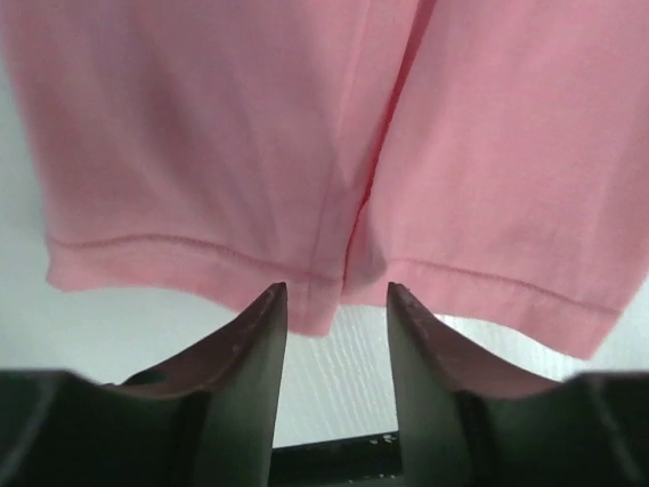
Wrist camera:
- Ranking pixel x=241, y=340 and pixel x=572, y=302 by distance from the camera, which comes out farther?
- Pixel x=572, y=302.
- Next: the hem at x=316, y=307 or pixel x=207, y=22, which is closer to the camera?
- Pixel x=207, y=22.
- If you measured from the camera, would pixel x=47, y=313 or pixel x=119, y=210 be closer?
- Pixel x=119, y=210.
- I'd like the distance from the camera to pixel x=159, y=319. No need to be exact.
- 19 centimetres.
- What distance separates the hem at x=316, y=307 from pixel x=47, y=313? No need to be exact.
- 12 centimetres.
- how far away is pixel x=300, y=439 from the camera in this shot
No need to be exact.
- 23 centimetres.
